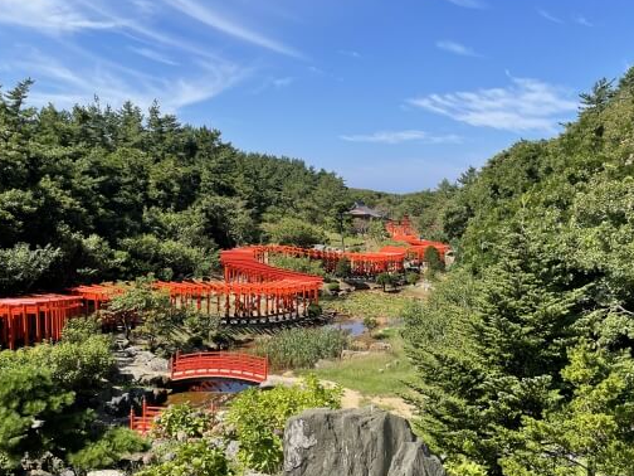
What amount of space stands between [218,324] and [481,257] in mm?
10743

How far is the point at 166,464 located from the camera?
5.02 meters

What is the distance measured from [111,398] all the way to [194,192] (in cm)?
2916

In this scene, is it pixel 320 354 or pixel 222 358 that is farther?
pixel 320 354

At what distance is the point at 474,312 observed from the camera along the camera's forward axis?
8.77 meters

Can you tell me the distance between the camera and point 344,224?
5438cm

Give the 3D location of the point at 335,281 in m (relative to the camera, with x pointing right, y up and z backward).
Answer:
(1.18, -2.81, -34.00)

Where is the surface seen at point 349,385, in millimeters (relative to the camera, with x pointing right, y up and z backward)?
(916, -4212, -14974)

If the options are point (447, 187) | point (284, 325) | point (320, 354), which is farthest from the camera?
point (447, 187)

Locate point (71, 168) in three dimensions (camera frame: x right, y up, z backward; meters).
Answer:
(-12.61, 3.57, -27.39)

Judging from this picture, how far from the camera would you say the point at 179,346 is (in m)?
18.7

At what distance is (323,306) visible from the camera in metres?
28.9

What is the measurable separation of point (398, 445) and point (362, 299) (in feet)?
91.4

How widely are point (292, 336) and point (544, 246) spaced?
40.0 feet

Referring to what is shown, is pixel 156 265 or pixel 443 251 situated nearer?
pixel 156 265

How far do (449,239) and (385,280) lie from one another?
569 inches

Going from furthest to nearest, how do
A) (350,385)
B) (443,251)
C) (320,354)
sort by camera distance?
(443,251)
(320,354)
(350,385)

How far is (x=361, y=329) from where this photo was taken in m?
25.1

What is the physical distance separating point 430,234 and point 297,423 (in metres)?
56.6

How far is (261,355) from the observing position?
64.0ft

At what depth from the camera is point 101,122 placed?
150 feet

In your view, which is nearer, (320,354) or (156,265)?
(320,354)

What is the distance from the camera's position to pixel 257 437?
669cm
